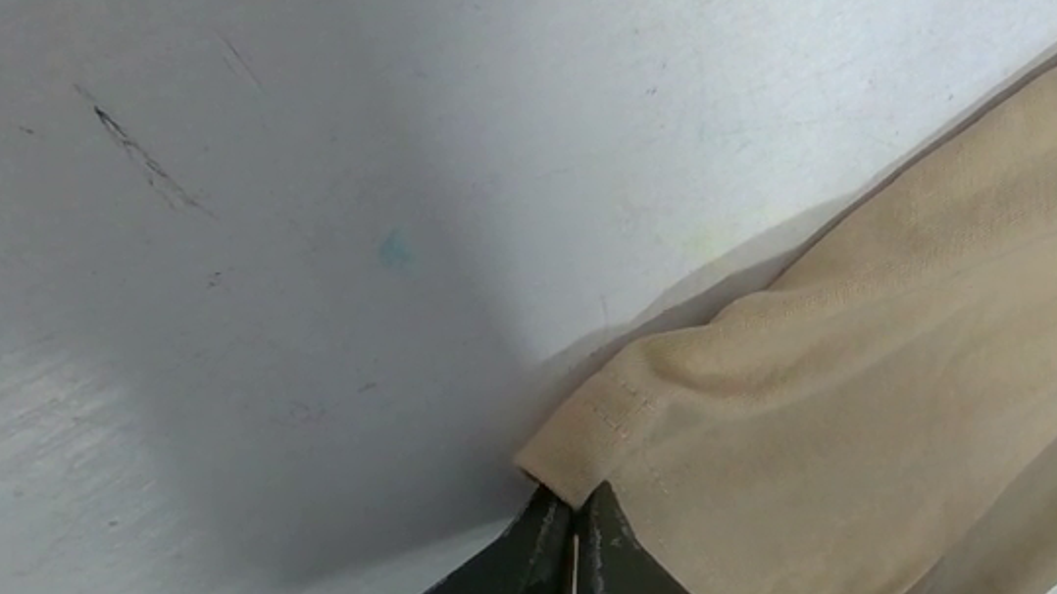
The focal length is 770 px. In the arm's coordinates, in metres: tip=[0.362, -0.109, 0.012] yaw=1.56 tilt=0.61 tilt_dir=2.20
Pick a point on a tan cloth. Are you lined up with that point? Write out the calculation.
Tan cloth: at (910, 432)
Going straight down, the gripper lands at: (569, 483)
Offset right in the picture ~ 0.093 m
Offset up in the picture ~ -0.013 m (measured parallel to the ground, though from here the point appears above the landing spot)
Picture right, in the arm's axes = (cos(yaw), sin(yaw)) = (cos(1.56), sin(1.56)) = (0.011, 1.000)
Picture up, in the arm's axes = (-sin(yaw), cos(yaw)) = (-1.000, 0.011)
Move = offset right * picture right + offset up * picture up = 0.093 * (0.011, 1.000) + (-0.013) * (-1.000, 0.011) = (0.014, 0.093) m
New position = tip + move = (0.362, -0.109) + (0.014, 0.093) = (0.376, -0.016) m
Length of the move = sqrt(0.014**2 + 0.093**2) = 0.094 m
Lined up (within 0.02 m)? 0.094 >= 0.02, so no
